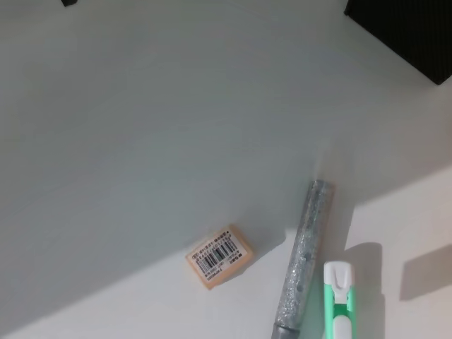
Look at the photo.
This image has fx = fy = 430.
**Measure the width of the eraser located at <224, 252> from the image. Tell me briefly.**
Approximately 1.2 in.

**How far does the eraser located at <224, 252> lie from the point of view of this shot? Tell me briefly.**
9.0 in or so.

